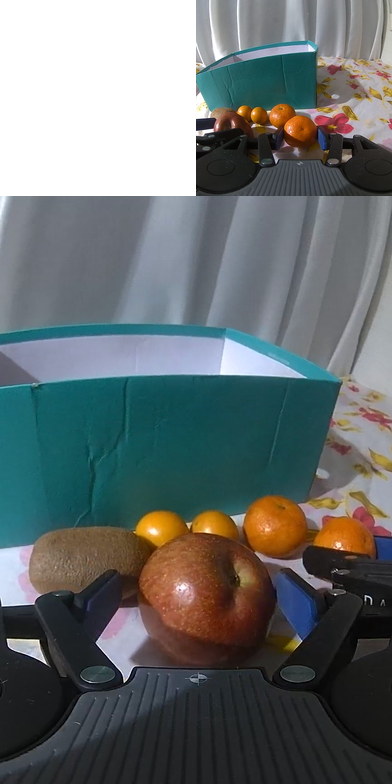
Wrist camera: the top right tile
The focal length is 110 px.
(1) How far back from the lens is the tangerine located at (300, 131)? I need it in millimeters. Answer in a sentence.
Solution: It's 121 mm away.
(2) Estimate the true distance between the tangerine located at (300, 131) and the surface at (336, 22). I need it in millimeters. Answer in a sentence.
Solution: I'd say 496 mm.
(3) From this vantage point, how far off is the surface at (243, 15)? I need it in millimeters. Tell me briefly.
Solution: Looks like 350 mm.
(4) What's the distance from my viewpoint to the surface at (281, 93)? I need it in millimeters. Answer in a sentence.
Solution: The camera is 205 mm from the surface at (281, 93).
(5) Identify the one closer to the camera: the surface at (369, 65) or the floral cloth located at (366, 96). Answer in a sentence.
Solution: It's the floral cloth located at (366, 96).
(6) Of the surface at (314, 125) and the surface at (284, 90), which one is farther from the camera? Tell me briefly.
Solution: The surface at (284, 90), by depth.
(7) what depth is the surface at (389, 100) at
I need it in millimeters. Tell me briefly.
Solution: Estimated at 213 mm.
